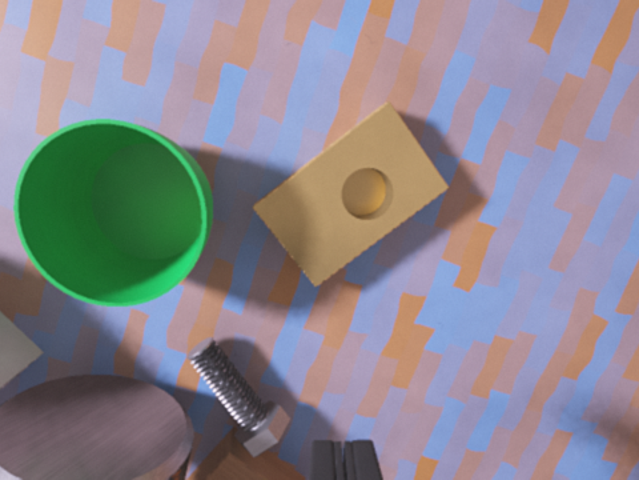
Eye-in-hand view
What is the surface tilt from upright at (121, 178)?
90 deg
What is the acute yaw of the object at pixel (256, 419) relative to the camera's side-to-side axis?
56 deg
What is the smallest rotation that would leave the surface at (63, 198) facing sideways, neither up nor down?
9 deg
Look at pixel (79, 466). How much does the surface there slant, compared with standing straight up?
0 deg
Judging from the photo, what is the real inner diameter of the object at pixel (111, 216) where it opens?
0.07 m
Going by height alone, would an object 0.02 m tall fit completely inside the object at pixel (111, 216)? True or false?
true
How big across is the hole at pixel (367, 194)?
0.02 m
